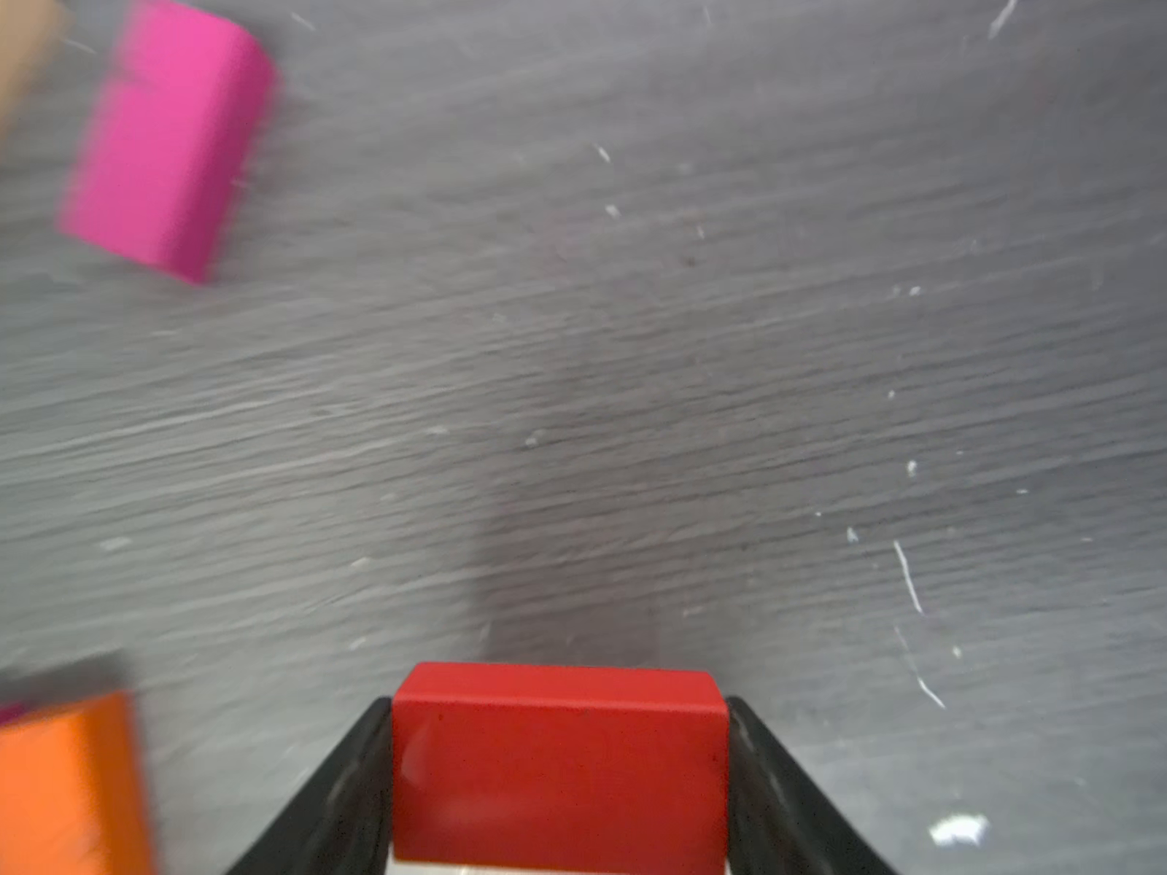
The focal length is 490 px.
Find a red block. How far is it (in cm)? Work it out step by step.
Pixel: (553, 767)
Edges: (394, 764), (727, 774)
Apparent size = √((727 - 394)² + (774 - 764)²) = 333 px
True size ≈ 5.4 cm
Distance = focal length · true size / apparent size = 490 · 5.4 / 333 = 7.9 cm
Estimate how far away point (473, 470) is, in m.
0.13
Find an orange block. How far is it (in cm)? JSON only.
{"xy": [62, 809], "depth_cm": 11.4}
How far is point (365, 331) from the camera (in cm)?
13.0
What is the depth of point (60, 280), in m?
0.14
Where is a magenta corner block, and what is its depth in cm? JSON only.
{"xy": [189, 89], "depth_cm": 11.8}
